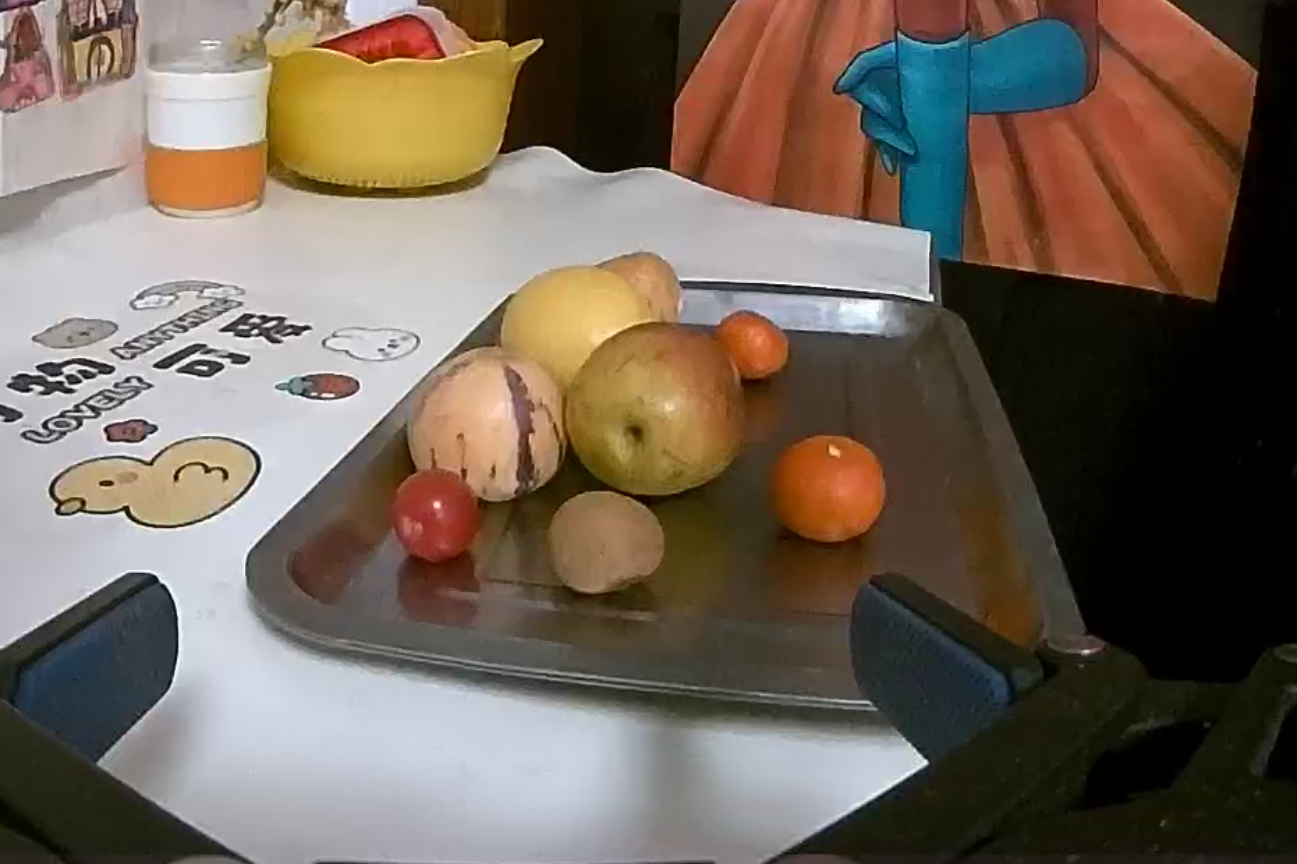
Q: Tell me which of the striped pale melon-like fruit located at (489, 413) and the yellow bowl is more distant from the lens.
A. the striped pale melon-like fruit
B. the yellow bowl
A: B
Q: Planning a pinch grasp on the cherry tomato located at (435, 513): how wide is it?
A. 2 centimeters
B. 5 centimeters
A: A
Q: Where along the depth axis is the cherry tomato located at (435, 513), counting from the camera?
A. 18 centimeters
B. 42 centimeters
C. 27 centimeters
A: C
